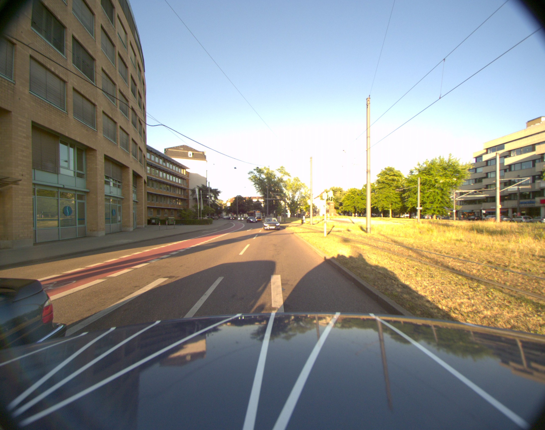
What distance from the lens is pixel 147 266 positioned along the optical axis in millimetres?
6869

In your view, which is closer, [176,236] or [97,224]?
[97,224]

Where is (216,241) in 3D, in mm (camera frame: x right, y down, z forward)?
(-3973, 1724, 13256)

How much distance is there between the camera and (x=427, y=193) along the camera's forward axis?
46010 mm

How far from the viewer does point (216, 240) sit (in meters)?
14.5

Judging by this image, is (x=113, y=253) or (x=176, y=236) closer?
(x=113, y=253)

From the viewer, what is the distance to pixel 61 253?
30.6 feet

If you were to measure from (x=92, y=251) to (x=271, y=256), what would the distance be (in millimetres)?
9567

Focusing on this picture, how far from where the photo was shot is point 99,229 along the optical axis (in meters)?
15.2

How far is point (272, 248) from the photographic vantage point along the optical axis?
9710mm

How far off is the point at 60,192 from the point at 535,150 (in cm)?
8137

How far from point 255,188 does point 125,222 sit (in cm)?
5010

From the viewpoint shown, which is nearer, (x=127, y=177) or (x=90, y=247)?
(x=90, y=247)

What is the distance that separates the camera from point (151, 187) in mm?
41801

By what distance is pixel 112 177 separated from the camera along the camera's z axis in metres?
18.2

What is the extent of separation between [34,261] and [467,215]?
10880 cm

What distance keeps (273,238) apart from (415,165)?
5537cm

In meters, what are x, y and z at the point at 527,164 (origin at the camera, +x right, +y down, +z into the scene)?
(69.88, -14.48, 52.71)

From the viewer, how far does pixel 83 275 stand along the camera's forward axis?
5.99 metres

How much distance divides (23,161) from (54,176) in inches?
101

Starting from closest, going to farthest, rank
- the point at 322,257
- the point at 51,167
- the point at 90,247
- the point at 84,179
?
the point at 322,257
the point at 90,247
the point at 51,167
the point at 84,179

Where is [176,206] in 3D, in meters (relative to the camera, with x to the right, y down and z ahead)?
(-26.52, -2.77, 52.30)

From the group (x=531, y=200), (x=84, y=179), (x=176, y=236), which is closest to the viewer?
(x=84, y=179)
